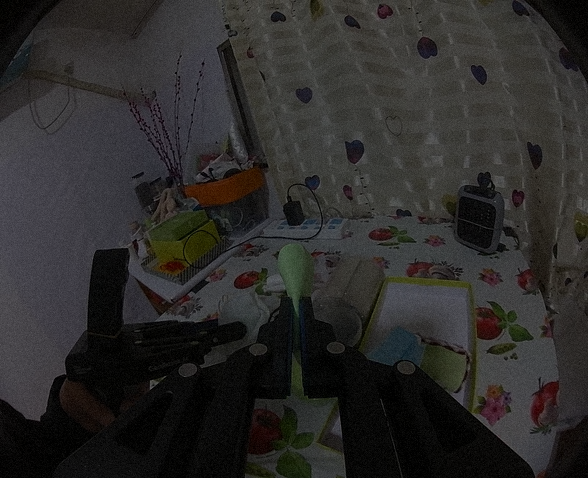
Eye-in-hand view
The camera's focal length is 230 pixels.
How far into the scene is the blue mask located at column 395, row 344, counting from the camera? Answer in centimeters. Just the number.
21.0
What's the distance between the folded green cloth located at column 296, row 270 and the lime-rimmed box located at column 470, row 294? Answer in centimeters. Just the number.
30.6
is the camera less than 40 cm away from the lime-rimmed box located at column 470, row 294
yes
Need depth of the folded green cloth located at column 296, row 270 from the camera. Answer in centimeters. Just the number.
13.5
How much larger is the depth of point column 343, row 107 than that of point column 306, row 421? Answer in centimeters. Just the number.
28.3
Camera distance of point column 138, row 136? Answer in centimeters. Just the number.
89.5
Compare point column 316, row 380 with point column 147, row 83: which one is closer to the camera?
point column 316, row 380
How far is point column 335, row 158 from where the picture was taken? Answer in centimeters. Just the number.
60.4
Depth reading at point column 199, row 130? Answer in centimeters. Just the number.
83.7
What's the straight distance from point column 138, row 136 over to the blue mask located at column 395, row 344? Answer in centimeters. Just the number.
135.3
